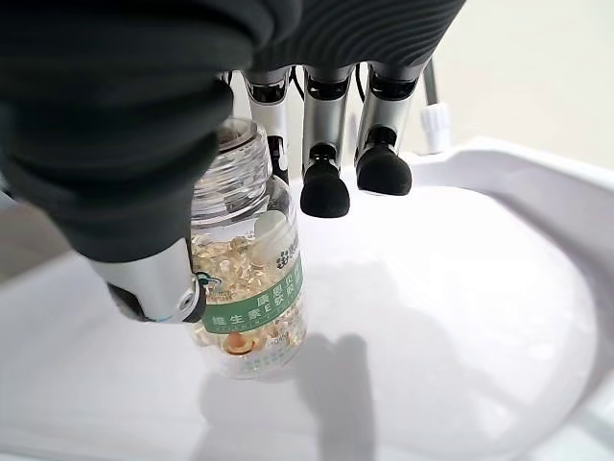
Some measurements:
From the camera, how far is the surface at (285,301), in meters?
~0.119 m
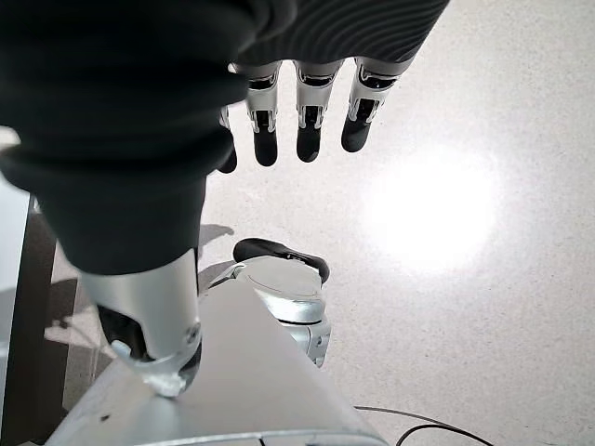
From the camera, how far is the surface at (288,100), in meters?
~0.648 m
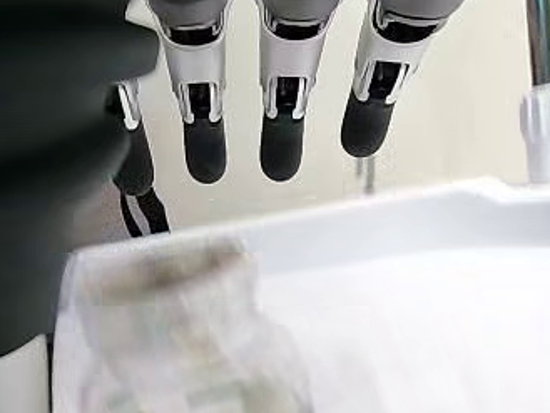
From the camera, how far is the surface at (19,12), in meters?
~0.043 m
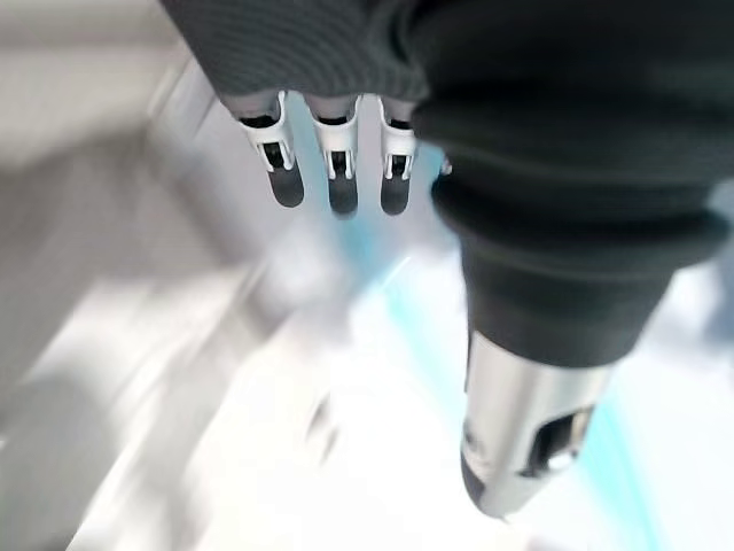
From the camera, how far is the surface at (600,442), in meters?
~0.214 m
